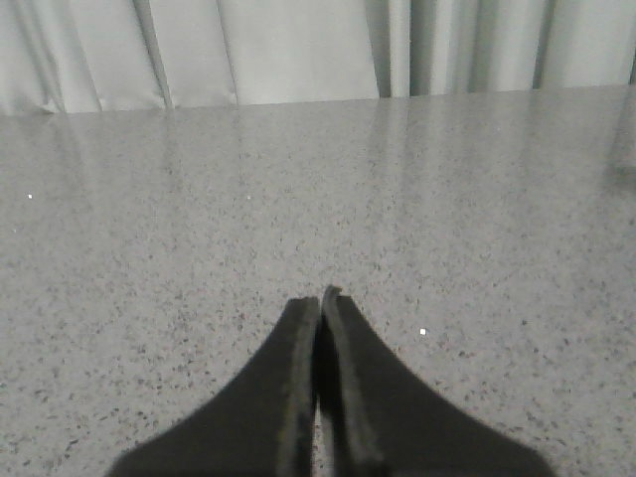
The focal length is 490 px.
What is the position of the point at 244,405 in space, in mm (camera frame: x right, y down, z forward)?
(-11, 28, 71)

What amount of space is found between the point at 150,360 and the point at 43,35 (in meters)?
0.55

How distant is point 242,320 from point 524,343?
137 mm

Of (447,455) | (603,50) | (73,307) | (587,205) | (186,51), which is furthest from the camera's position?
(603,50)

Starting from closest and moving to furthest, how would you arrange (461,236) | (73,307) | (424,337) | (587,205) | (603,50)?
(424,337)
(73,307)
(461,236)
(587,205)
(603,50)

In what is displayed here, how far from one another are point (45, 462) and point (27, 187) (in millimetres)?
316

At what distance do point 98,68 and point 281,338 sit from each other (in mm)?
631

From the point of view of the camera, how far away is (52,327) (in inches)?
10.03

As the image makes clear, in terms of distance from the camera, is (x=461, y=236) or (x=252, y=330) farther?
(x=461, y=236)

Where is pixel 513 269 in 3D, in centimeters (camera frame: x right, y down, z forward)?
(11.2, 3.1, 28.3)

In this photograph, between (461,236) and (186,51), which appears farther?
(186,51)

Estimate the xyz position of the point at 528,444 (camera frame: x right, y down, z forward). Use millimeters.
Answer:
(77, 84, 181)

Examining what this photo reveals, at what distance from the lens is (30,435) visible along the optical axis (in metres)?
0.19

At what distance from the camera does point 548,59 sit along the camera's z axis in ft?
2.31

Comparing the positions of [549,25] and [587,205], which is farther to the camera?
[549,25]

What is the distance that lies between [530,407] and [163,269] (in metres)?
0.21

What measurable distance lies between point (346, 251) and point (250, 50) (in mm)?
422

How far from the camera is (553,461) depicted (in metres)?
0.17

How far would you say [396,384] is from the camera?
0.258 ft

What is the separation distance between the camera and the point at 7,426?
7.81 inches

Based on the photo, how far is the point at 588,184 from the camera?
1.269ft

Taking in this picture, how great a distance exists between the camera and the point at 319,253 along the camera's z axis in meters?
0.31

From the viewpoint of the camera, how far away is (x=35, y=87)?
641 millimetres
